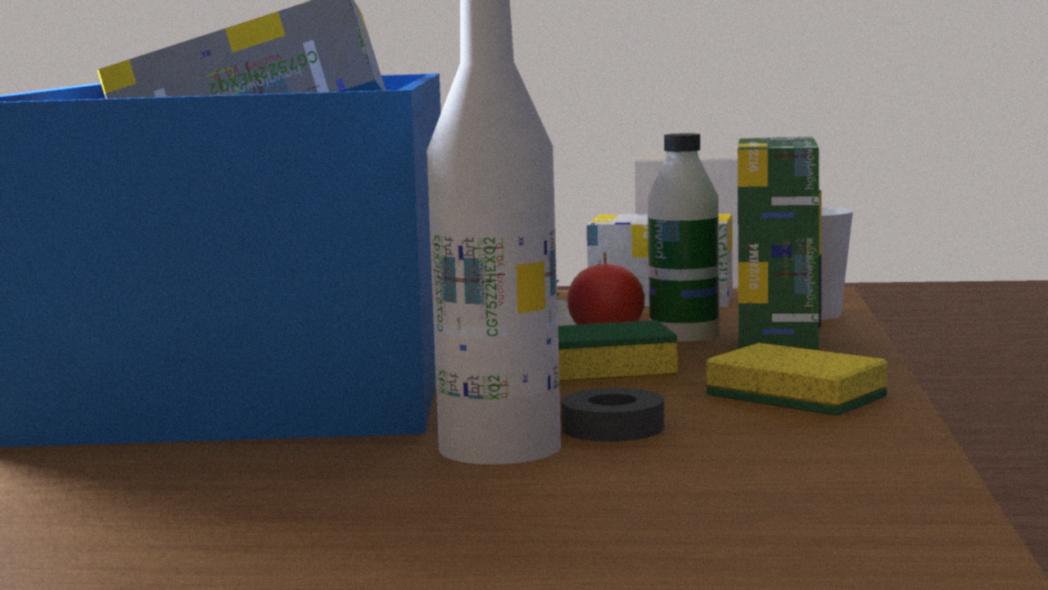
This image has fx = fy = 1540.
The sponge seen at [797, 378] is how far from the camera? Answer: 102.5 centimeters
The box seen at [778, 242] is how far from the camera? Answer: 113.3 centimeters
The bottle seen at [684, 243] is how far from the camera? Answer: 125.0 centimeters
The spot at pixel [726, 261] is how far from the camera? Answer: 140.0 centimeters
The spot at pixel [439, 196] is how far from the camera? Answer: 90.8 centimeters
The spot at pixel [128, 229] is how far from the camera? Answer: 96.7 centimeters
From where the camera is, is the spot at pixel [162, 89] the more distant one compared to the spot at pixel [262, 410]? Answer yes or no. Answer: Yes
depth from camera for the spot at pixel [996, 475] Answer: 325.1 centimeters
